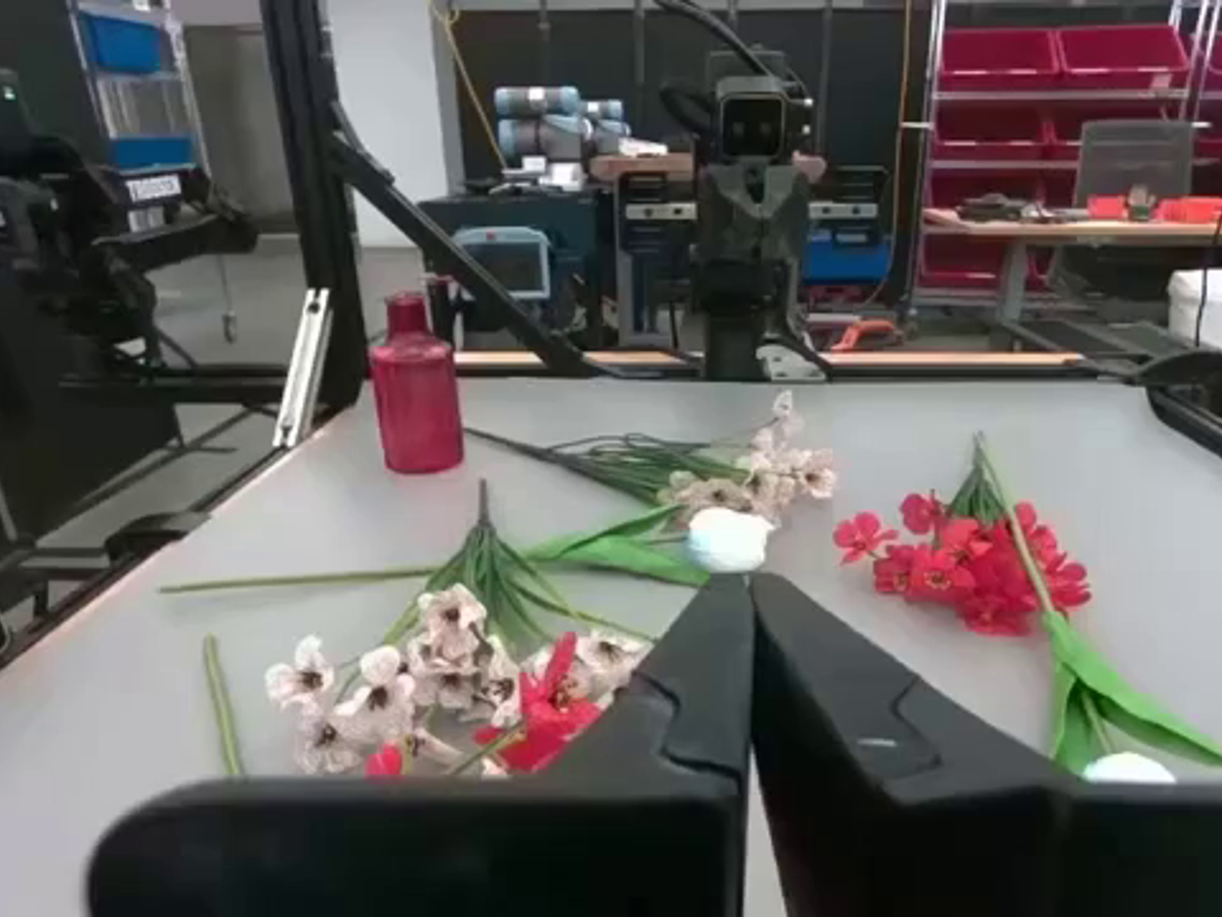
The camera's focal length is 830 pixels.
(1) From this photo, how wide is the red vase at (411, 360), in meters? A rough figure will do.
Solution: 0.06 meters.
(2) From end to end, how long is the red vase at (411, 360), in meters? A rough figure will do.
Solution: 0.13 meters.
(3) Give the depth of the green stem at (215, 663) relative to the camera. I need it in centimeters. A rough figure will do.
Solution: 39 centimeters.
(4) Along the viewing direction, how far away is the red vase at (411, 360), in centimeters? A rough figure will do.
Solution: 58 centimeters.
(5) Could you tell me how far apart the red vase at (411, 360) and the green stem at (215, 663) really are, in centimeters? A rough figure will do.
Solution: 26 centimeters.
